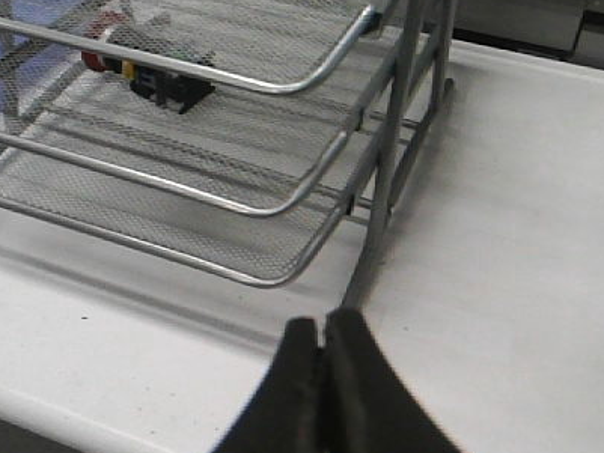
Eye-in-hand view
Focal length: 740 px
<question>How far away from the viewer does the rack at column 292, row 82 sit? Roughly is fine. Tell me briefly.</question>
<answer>That's 328 millimeters.</answer>
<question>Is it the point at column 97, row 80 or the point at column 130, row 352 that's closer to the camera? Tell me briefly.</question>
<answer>That's the point at column 130, row 352.</answer>
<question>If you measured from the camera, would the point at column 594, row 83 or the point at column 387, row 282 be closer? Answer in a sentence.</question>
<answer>It looks like the point at column 387, row 282 is nearer.</answer>
